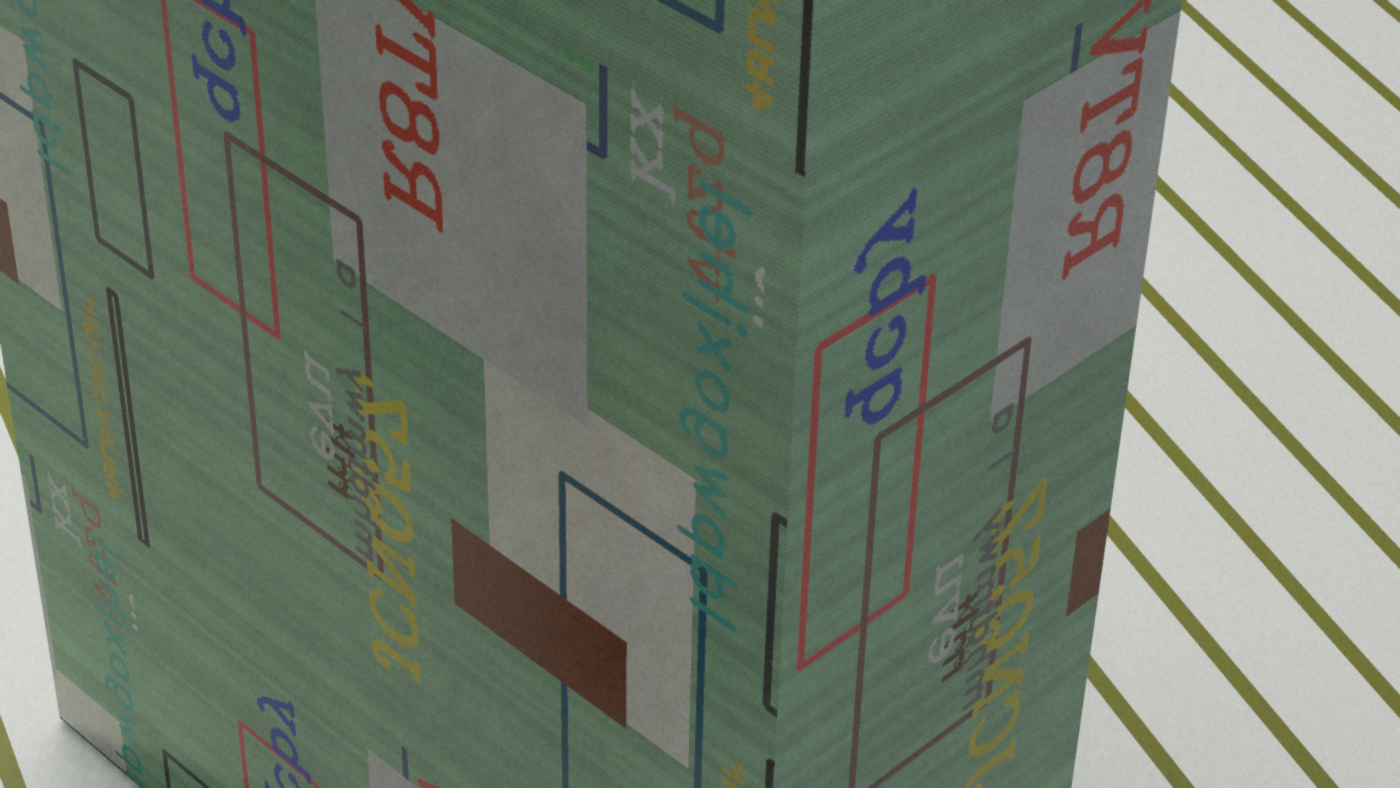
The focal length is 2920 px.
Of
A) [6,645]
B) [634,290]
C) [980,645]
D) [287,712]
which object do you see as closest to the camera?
[634,290]

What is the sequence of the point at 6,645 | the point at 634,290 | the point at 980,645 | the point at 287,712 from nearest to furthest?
1. the point at 634,290
2. the point at 980,645
3. the point at 287,712
4. the point at 6,645

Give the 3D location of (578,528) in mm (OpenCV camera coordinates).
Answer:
(-14, 15, 332)

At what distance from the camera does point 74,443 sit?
0.420m

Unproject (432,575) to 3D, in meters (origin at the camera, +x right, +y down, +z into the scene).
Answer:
(-0.033, 0.022, 0.361)

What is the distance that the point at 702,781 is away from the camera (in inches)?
13.24

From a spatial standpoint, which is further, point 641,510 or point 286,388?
point 286,388

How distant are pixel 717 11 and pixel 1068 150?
0.052 m

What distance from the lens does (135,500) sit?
1.358ft

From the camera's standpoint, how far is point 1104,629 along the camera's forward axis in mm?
493

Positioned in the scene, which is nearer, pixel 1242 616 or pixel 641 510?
pixel 641 510

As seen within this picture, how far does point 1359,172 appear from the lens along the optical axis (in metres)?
0.605

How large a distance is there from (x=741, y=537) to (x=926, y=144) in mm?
48

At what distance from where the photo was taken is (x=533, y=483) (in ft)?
1.098

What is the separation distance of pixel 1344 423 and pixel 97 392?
242 mm

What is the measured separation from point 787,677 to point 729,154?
64mm

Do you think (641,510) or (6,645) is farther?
(6,645)

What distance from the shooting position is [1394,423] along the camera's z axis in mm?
539

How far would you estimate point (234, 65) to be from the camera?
0.342 meters

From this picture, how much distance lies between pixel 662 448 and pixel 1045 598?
0.212ft

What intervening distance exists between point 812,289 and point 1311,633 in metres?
0.233

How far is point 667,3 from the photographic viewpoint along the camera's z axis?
27.9cm

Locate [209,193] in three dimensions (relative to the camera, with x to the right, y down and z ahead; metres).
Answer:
(-0.060, -0.025, 0.360)
